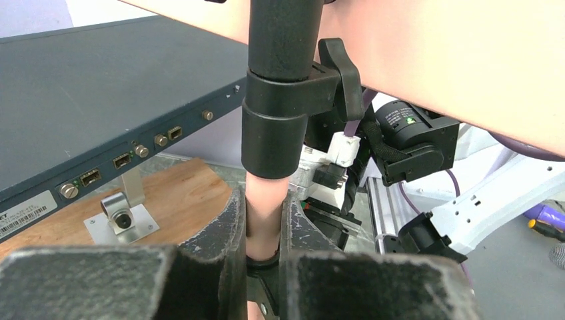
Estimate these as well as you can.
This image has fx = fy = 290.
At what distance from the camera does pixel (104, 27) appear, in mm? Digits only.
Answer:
453
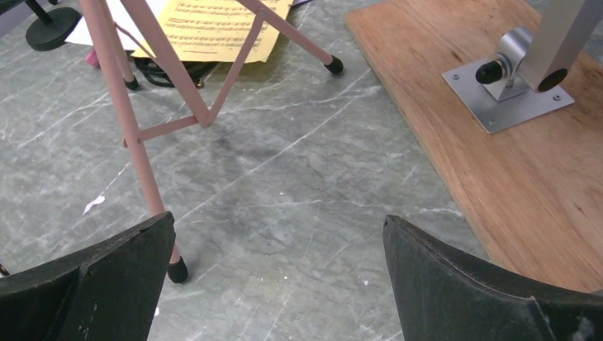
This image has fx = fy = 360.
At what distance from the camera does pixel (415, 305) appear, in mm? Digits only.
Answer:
110
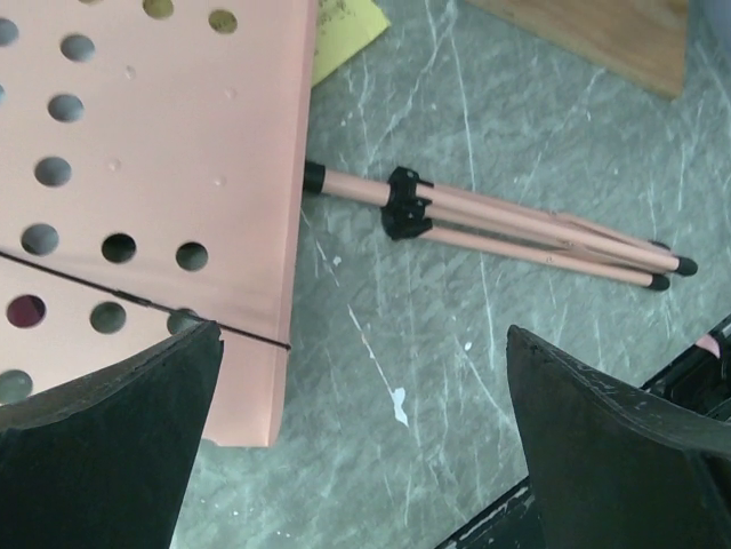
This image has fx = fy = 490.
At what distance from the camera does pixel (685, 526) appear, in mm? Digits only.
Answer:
61
